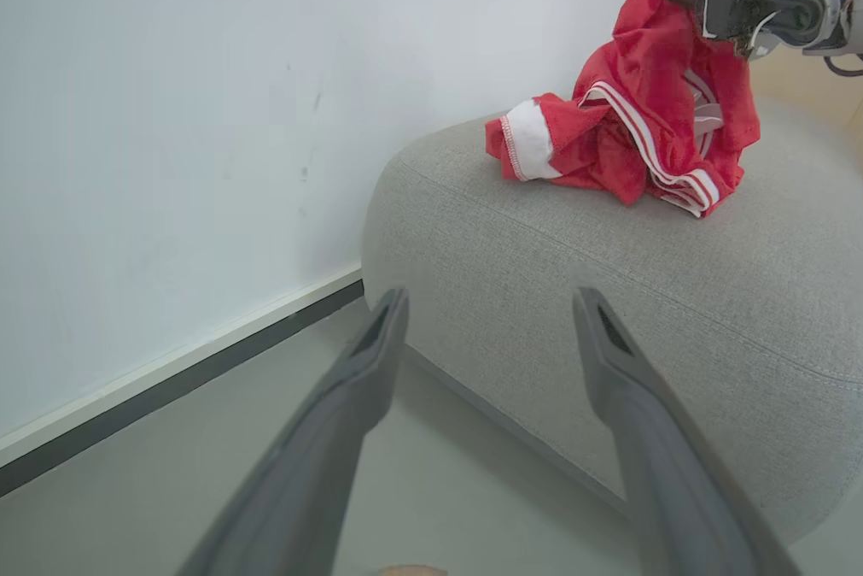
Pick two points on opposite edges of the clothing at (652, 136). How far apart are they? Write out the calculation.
Real span: about 17.5 cm
Edges: (585, 65), (717, 205)
Span in pixels = sqrt((717 - 585)^2 + (205 - 65)^2) = 192 px
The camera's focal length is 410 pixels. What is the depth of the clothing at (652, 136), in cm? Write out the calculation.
Distance = focal length * real span / span in pixels = 410 * 17.5 / 192 = 37.4 cm
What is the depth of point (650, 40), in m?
0.353
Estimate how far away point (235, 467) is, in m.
0.466
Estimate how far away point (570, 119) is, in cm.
35.4
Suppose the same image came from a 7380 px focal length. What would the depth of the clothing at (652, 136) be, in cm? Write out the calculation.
Distance = focal length * real span / span in pixels = 7380 * 17.5 / 192 = 672.7 cm
